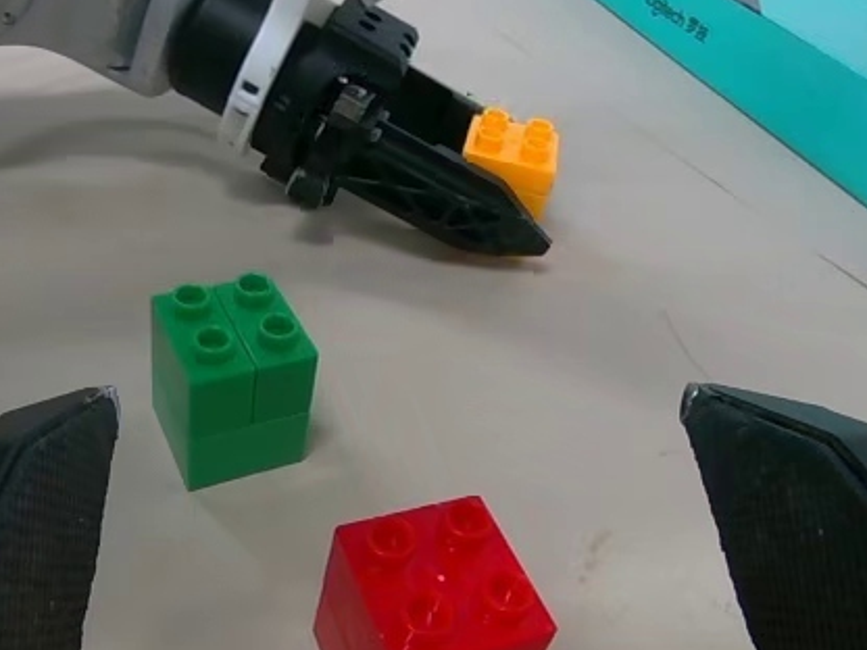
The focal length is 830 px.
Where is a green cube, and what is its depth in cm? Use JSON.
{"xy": [230, 376], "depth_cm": 17.7}
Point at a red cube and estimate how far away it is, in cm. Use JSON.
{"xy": [436, 621], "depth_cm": 13.7}
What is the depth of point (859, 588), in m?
0.069
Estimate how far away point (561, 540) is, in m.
0.192
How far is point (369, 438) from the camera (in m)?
0.210
